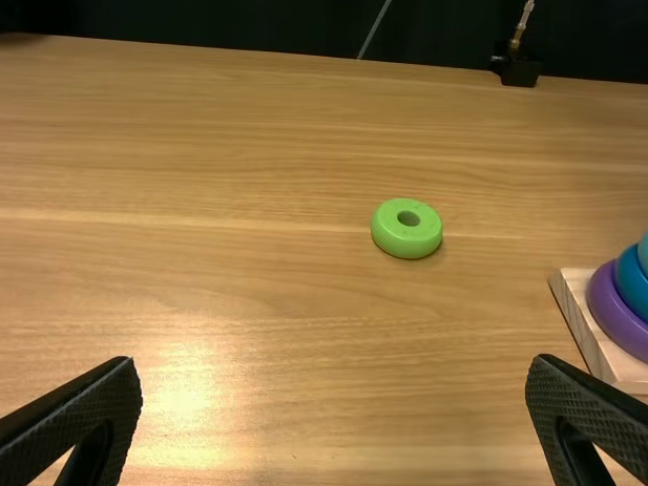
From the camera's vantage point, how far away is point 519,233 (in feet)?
1.072

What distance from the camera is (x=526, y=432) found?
0.211 metres

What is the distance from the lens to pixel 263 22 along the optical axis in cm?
55.2

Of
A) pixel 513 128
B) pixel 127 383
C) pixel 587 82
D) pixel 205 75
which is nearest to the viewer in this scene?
pixel 127 383

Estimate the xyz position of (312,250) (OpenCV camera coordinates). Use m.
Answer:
(-0.008, 0.005, 0.295)

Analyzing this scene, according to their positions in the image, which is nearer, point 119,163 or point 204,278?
point 204,278

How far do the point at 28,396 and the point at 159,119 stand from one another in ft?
0.938

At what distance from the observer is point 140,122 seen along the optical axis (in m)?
0.401

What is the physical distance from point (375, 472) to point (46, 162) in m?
0.347

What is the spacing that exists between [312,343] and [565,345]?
0.157 m

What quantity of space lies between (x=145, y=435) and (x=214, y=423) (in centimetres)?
3.2

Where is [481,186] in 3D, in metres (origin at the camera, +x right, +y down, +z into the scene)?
(0.143, -0.051, 0.369)

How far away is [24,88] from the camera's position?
430 millimetres

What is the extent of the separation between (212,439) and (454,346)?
14.4cm

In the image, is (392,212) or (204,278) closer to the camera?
(204,278)

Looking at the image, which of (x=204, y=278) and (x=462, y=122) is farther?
(x=462, y=122)

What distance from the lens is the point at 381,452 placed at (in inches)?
7.83

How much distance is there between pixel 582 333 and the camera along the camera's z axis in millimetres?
250

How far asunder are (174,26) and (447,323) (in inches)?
20.99

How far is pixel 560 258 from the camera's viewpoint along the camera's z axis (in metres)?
0.309

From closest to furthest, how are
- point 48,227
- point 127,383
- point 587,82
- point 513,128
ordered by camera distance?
point 127,383, point 48,227, point 513,128, point 587,82

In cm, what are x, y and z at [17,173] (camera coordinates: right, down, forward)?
(-24.7, -5.6, 32.9)

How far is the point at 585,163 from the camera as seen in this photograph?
41.6 centimetres
